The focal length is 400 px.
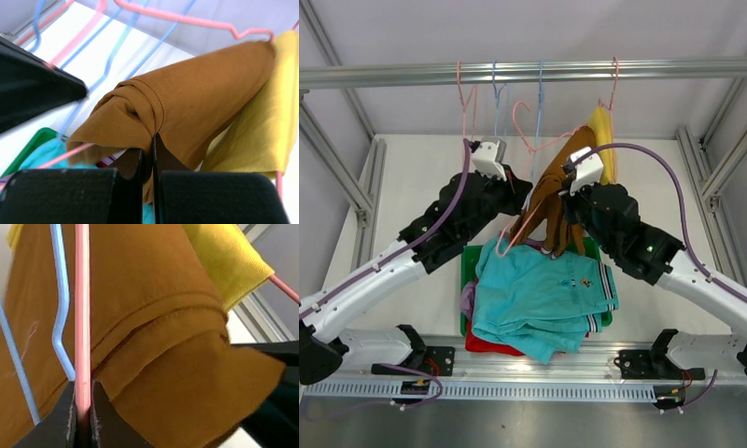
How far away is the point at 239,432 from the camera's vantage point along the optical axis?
60.9cm

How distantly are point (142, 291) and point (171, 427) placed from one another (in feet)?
0.185

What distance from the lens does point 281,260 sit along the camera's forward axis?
0.751 meters

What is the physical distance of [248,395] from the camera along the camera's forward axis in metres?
0.153

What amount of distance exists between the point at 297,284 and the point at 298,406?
0.619 m

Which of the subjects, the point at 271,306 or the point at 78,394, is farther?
the point at 271,306

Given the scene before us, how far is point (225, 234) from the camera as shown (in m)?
0.296

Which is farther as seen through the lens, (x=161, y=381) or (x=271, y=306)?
(x=271, y=306)

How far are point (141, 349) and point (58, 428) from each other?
70 millimetres

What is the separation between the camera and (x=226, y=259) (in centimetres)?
29.5

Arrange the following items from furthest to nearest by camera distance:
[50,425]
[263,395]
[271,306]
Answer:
[271,306]
[263,395]
[50,425]

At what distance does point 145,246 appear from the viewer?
0.187 metres

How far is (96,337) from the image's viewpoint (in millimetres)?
170

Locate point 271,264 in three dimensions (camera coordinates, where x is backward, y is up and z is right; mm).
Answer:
(-765, 130, 217)

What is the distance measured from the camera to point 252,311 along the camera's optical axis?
0.733 metres

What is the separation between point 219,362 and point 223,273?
0.503ft

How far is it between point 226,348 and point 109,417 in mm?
71

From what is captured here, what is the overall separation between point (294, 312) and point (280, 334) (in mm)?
63

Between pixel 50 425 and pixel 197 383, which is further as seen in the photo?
pixel 197 383

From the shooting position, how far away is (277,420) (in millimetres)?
181

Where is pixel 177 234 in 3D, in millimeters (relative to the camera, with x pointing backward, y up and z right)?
(-206, 51, 13)

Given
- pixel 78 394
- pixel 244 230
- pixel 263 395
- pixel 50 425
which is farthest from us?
pixel 244 230

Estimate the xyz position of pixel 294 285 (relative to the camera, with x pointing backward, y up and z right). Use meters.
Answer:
(-0.750, 0.089, 0.251)
